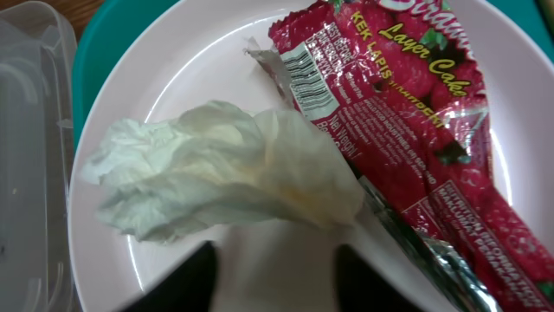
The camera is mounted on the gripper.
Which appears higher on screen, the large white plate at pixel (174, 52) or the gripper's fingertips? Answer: the large white plate at pixel (174, 52)
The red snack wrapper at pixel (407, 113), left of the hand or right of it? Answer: right
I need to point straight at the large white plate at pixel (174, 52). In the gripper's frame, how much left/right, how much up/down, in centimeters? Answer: left by 4.4 cm and up by 5.9 cm
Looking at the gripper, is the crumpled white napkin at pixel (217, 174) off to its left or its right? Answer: left
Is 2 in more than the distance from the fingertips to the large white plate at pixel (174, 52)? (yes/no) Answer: no
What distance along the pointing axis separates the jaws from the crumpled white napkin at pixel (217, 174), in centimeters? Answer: 2.0 cm
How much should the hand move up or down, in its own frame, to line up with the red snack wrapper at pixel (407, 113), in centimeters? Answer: up by 4.5 cm
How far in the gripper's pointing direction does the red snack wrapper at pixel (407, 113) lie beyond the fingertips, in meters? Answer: 0.017 m
